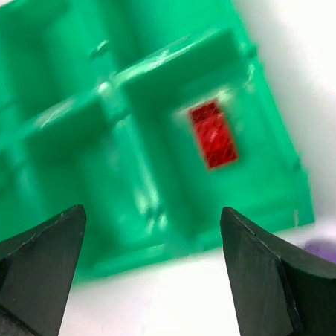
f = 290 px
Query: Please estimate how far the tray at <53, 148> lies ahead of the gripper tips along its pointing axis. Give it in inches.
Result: 5.8 inches
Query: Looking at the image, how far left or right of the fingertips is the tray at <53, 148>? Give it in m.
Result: 0.116 meters to the left
